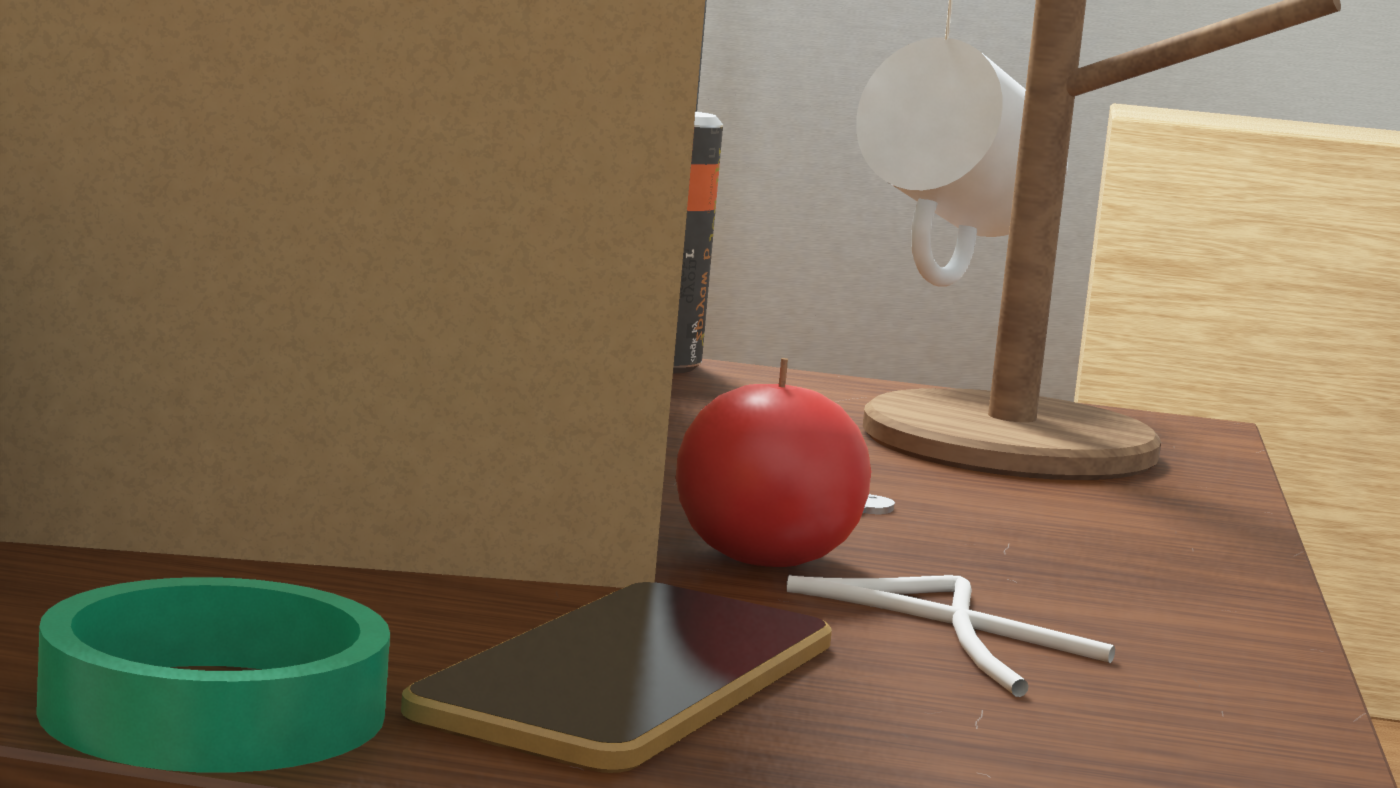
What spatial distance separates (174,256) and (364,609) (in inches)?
6.60

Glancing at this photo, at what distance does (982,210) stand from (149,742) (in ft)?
2.197

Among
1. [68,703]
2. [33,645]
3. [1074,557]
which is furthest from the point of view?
[1074,557]

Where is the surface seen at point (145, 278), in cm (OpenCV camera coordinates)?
(-18.2, -3.8, 72.6)

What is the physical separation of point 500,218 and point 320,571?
132 millimetres

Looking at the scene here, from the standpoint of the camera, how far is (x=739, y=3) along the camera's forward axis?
166.32 inches

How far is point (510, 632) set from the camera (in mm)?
691

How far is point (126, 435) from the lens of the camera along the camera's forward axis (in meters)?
0.735

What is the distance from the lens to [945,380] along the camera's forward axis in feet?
14.907

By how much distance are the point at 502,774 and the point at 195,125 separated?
261mm

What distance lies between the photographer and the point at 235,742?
555 mm

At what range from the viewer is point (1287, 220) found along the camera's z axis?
8.562 feet

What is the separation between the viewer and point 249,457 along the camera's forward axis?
738mm

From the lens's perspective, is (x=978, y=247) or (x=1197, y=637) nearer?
(x=1197, y=637)

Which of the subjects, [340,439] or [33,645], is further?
[340,439]

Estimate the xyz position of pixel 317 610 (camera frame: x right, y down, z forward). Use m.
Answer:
(-0.108, 0.061, 0.626)

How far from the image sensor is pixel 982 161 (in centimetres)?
108.6
